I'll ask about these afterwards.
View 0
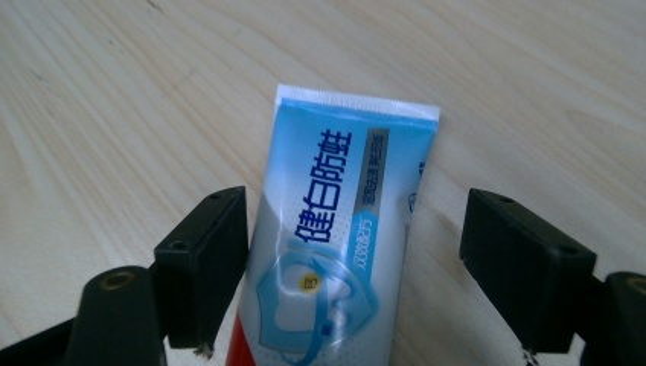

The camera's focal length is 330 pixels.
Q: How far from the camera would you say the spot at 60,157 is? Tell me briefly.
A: Roughly 0.137 meters.
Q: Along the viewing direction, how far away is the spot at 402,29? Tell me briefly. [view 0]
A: The camera is 0.145 meters from the spot at 402,29.
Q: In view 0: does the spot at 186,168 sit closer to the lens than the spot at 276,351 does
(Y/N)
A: N.
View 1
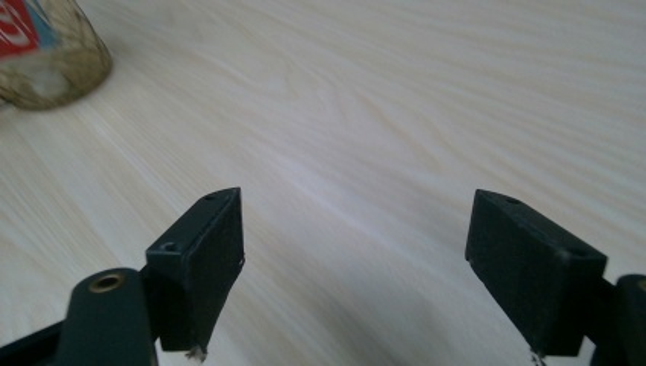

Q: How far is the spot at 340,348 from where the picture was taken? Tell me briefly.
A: Around 0.123 meters.
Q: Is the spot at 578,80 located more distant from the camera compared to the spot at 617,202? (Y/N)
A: Y.
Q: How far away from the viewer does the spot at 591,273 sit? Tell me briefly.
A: It's about 0.064 meters away.
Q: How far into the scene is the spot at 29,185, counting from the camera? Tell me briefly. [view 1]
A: 0.183 meters.
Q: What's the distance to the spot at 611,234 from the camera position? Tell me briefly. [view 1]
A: Roughly 0.138 meters.
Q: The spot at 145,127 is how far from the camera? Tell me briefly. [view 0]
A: I'd estimate 0.139 meters.
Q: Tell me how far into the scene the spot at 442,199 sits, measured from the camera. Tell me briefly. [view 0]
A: It's 0.120 meters away.
